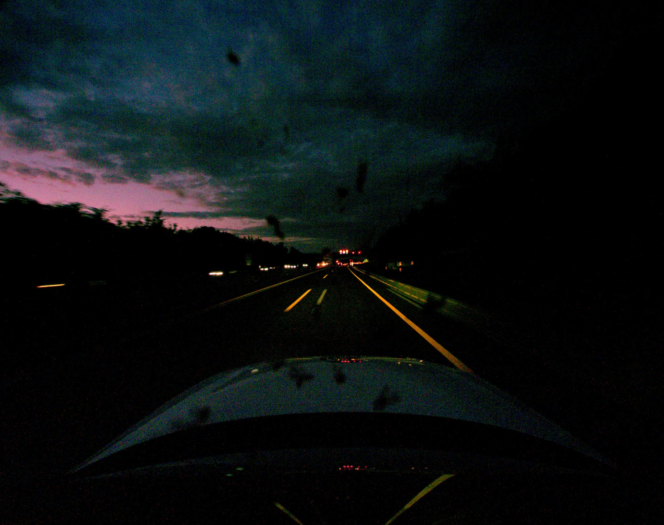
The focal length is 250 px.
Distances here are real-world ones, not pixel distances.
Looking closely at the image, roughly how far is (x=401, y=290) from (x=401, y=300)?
200cm

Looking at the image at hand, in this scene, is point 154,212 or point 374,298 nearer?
point 374,298

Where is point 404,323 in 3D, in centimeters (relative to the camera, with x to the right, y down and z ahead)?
(177, 158, 642)

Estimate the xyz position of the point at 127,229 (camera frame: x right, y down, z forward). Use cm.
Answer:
(-4227, -635, 5021)

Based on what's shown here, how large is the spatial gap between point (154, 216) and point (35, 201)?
2175 cm

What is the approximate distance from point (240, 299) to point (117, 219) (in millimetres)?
58151

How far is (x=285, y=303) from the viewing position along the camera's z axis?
9325 millimetres

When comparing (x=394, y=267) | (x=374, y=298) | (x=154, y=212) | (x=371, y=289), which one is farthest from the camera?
(x=154, y=212)

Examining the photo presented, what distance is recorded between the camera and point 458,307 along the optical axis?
6038mm

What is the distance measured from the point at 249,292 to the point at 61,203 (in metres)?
53.8

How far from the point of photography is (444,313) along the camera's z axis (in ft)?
22.1

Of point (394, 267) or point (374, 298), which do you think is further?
point (394, 267)

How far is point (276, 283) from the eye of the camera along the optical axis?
1826 centimetres

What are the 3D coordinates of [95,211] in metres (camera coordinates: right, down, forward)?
(-42.67, -8.62, 44.06)

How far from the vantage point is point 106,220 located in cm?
4270

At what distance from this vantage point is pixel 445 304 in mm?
6814

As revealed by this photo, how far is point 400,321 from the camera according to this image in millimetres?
6482

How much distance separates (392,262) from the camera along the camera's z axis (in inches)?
1451

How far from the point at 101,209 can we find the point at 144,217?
16548 mm

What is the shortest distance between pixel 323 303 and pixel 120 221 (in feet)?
202

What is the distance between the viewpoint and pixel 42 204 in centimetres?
4007

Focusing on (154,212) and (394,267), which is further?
(154,212)

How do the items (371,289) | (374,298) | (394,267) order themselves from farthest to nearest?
1. (394,267)
2. (371,289)
3. (374,298)
